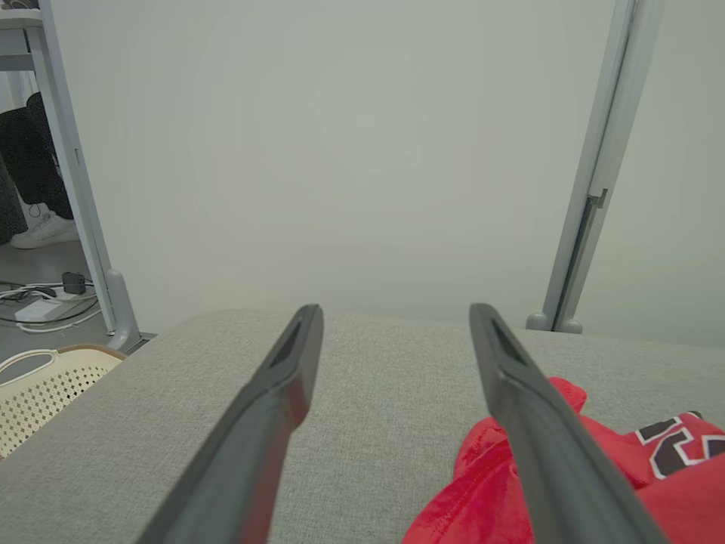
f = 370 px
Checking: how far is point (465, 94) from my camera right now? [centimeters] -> about 62.6 centimeters
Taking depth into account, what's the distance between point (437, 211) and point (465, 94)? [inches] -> about 8.1 inches
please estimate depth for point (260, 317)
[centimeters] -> about 48.5 centimeters
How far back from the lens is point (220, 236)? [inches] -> about 32.3 inches
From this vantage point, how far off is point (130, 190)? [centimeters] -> about 82.1 centimeters
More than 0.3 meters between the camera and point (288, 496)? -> no
